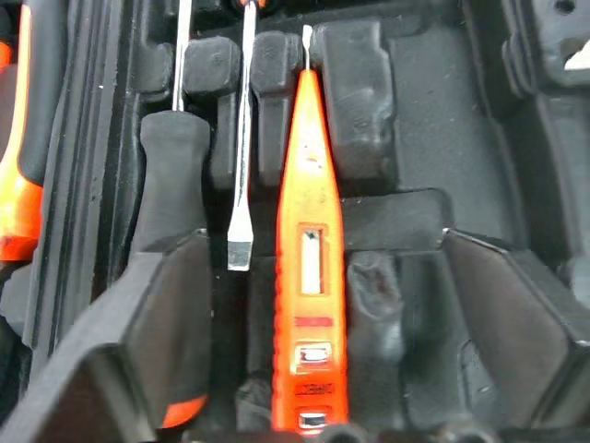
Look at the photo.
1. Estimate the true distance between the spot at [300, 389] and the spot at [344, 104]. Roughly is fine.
About 0.08 m
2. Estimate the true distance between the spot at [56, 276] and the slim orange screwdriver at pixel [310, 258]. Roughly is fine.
About 0.07 m
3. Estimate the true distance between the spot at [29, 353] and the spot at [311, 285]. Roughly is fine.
About 0.09 m
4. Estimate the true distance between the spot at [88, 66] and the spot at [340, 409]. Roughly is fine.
About 0.13 m
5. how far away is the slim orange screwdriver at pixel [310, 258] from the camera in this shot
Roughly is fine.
About 0.10 m
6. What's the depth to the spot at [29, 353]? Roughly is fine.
About 0.11 m
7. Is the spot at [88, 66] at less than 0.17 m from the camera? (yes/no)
Yes
